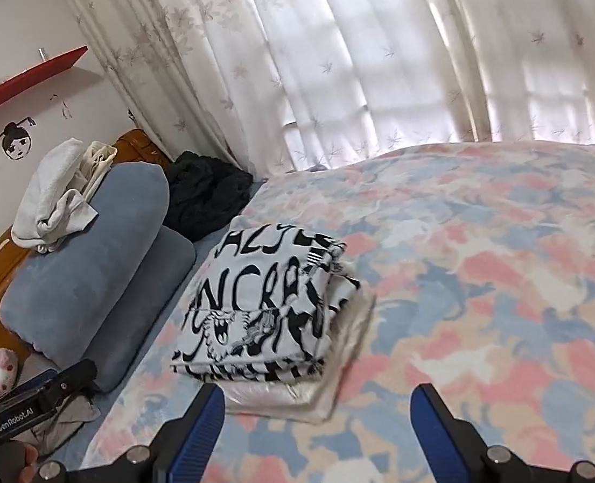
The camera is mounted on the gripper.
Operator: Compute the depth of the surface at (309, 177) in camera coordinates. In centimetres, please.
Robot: 130.0 centimetres
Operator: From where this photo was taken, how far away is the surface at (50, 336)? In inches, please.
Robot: 23.4 inches
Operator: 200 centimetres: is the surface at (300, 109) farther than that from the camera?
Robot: no
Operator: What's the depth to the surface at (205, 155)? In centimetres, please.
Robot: 153.5 centimetres
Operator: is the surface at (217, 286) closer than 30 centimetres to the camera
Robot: no
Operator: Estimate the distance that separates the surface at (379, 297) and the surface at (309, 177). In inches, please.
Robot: 31.0 inches
